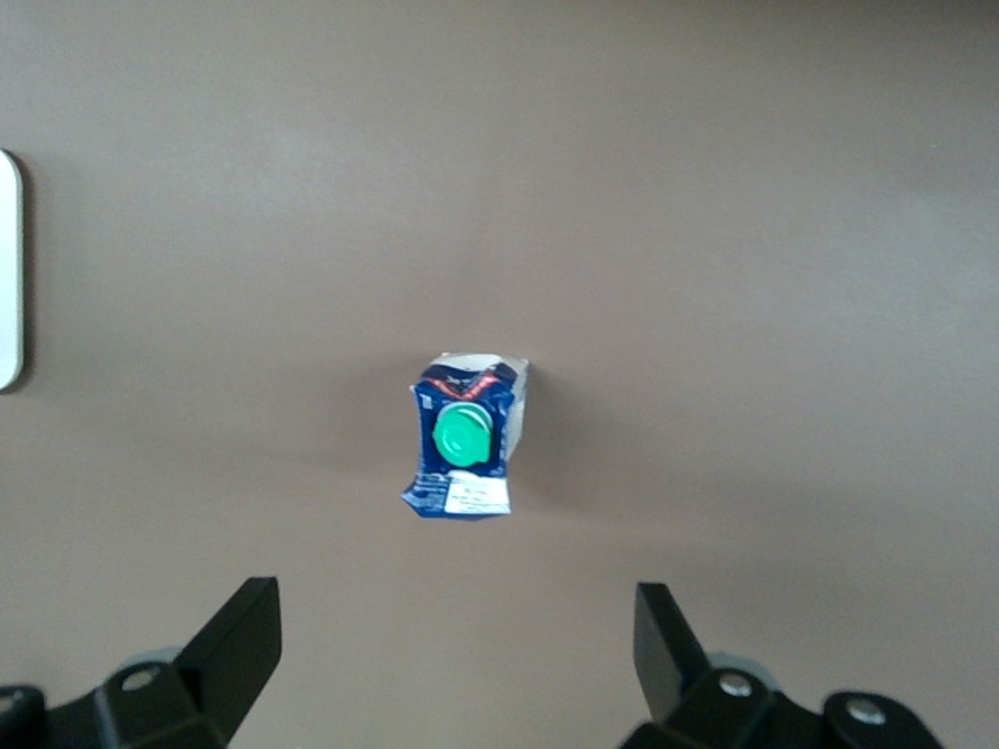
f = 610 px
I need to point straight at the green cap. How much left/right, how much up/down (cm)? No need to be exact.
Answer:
1 centimeter to the left, 1 centimeter up
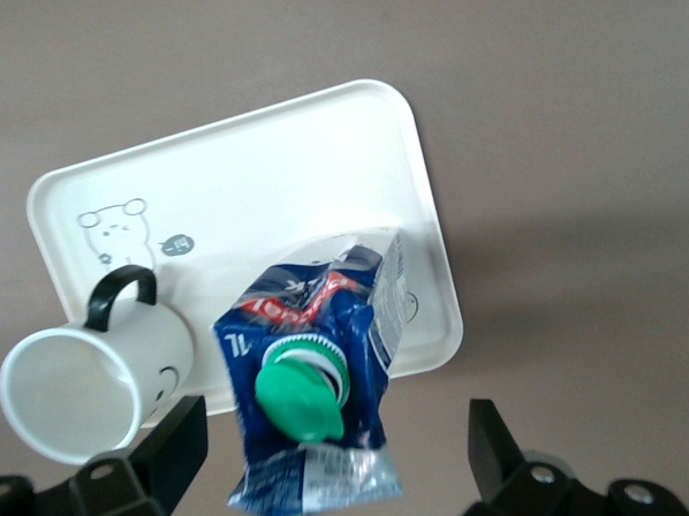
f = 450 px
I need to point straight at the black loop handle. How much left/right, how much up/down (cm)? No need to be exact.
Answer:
16 centimeters to the left, 2 centimeters up
